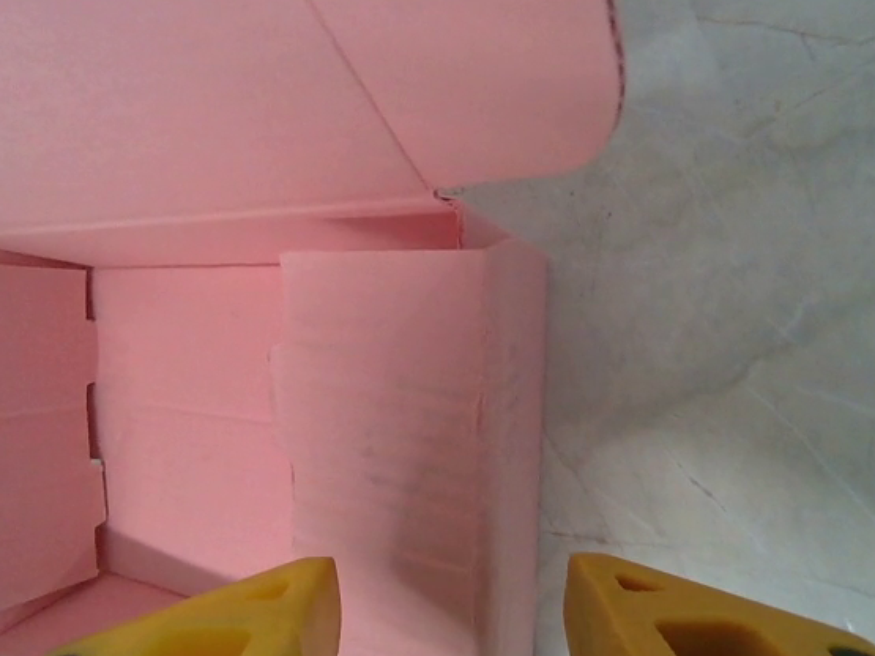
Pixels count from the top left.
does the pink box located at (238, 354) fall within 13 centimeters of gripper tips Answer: Yes.
